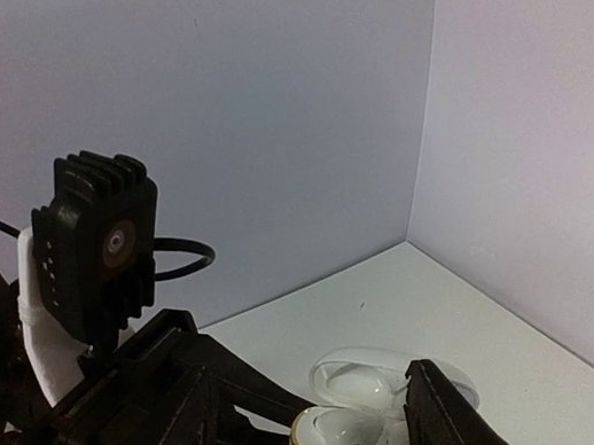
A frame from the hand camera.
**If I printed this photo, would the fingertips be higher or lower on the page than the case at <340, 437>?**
higher

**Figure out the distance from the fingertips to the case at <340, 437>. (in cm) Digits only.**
2.0

